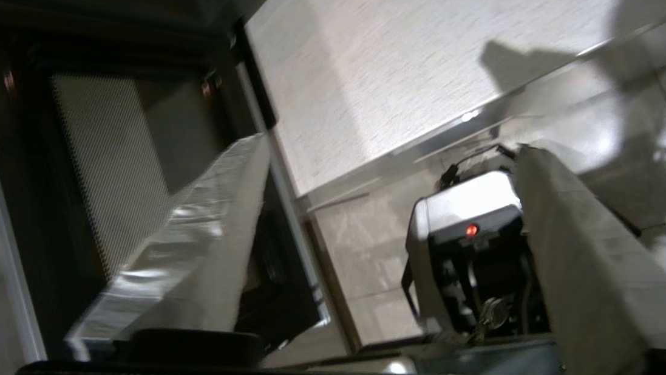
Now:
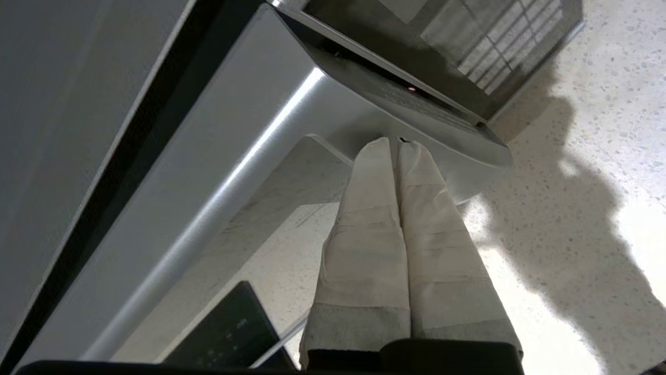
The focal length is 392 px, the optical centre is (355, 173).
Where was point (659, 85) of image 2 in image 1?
out of view
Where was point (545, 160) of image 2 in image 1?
out of view
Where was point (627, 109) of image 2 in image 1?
out of view
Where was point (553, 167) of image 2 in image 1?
out of view
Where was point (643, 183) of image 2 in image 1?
out of view
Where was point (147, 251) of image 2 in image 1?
out of view
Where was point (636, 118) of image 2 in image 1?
out of view
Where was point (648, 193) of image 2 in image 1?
out of view
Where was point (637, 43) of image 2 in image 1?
out of view
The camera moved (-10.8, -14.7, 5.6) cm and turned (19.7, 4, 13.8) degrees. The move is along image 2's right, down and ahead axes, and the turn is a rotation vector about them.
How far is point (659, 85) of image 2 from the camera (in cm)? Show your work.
In image 1: out of view, so can't triangulate
Depth: about 29.2 cm
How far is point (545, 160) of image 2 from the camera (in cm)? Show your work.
In image 1: out of view, so can't triangulate
Depth: about 33.1 cm
